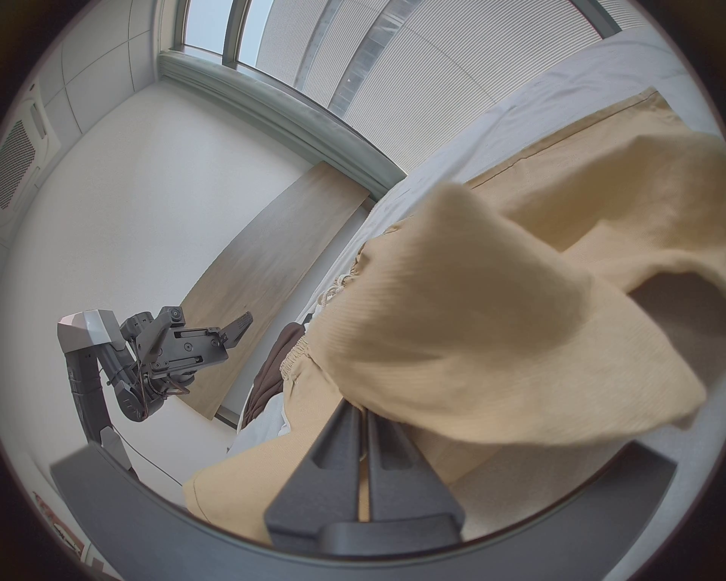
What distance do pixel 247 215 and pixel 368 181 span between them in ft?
2.433

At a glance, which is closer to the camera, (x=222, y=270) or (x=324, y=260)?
(x=222, y=270)

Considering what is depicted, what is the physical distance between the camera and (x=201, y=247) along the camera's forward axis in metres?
0.788

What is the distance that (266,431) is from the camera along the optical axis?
0.266 meters

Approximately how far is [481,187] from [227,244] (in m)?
1.054

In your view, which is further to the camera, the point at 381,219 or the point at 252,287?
the point at 252,287

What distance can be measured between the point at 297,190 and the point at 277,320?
0.723 metres

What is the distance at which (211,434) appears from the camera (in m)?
0.622

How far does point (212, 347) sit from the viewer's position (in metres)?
0.214

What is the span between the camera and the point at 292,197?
0.989 metres

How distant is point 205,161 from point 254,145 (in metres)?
0.339

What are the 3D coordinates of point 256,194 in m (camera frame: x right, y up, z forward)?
(-0.611, 0.551, 0.968)

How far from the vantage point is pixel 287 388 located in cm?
24.4

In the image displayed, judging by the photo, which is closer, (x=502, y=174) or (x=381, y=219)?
(x=502, y=174)

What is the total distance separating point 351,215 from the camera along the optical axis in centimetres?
111.4

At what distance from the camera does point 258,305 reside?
32.05 inches

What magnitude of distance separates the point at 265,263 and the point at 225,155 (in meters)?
0.824

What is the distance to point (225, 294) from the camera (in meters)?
0.764

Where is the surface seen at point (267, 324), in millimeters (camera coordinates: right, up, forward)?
(-426, -150, 813)

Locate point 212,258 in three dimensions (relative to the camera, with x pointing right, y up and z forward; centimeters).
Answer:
(-73.3, 15.7, 80.4)

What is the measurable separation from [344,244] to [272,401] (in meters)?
0.920
